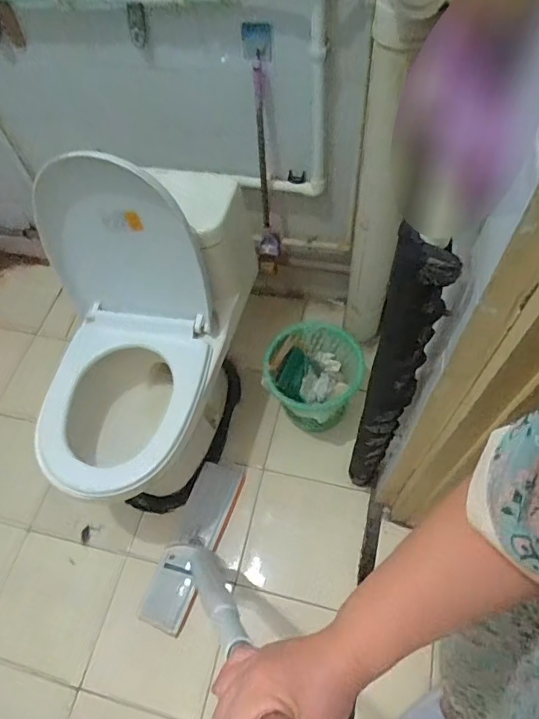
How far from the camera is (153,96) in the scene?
1156 mm

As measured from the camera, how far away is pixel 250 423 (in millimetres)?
1430

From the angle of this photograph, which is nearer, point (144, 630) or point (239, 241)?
point (144, 630)

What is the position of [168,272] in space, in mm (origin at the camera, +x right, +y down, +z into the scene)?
(-225, -195, 1050)

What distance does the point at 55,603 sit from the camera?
4.027ft

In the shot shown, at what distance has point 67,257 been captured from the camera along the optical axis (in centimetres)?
103.3

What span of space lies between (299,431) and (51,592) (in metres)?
0.789

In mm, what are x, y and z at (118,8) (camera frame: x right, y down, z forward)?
(-304, -706, 947)

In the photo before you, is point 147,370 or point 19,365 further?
point 19,365

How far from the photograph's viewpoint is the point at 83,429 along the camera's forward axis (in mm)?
1225

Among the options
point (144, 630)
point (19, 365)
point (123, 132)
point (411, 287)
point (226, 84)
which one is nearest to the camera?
point (411, 287)

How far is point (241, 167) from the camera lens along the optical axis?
48.95 inches

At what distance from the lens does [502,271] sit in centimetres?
43.5

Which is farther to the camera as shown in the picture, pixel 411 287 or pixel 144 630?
pixel 144 630

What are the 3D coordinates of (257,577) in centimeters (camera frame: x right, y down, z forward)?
(-3.1, 55.3, 119.4)

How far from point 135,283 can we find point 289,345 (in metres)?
0.421

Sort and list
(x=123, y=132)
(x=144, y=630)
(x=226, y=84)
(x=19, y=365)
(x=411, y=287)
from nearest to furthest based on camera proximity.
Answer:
(x=411, y=287) < (x=226, y=84) < (x=144, y=630) < (x=123, y=132) < (x=19, y=365)

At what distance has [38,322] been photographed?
1.711m

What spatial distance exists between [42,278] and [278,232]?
957 mm

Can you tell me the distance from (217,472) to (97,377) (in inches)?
16.69

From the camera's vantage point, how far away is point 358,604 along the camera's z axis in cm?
36.3

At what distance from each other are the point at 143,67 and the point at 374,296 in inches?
30.99

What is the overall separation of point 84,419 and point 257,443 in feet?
1.586
